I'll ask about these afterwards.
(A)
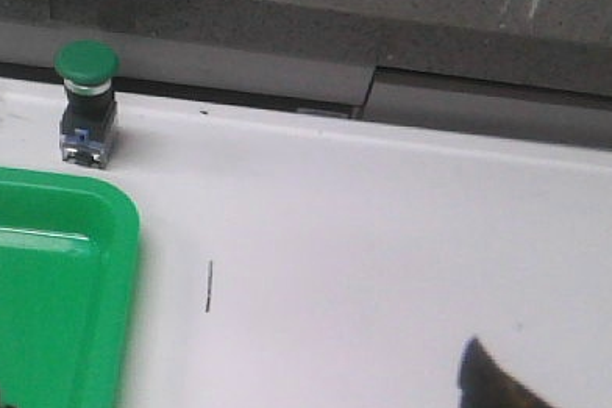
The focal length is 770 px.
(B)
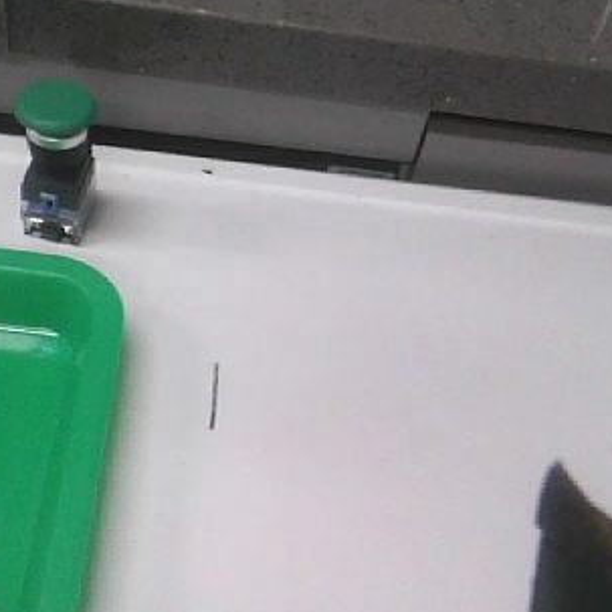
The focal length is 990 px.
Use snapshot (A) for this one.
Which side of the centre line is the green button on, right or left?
left
